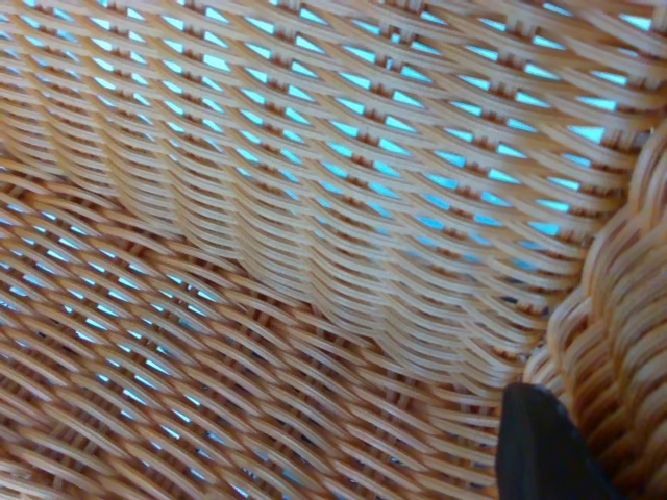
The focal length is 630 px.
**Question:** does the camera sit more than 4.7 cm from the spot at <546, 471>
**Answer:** Yep.

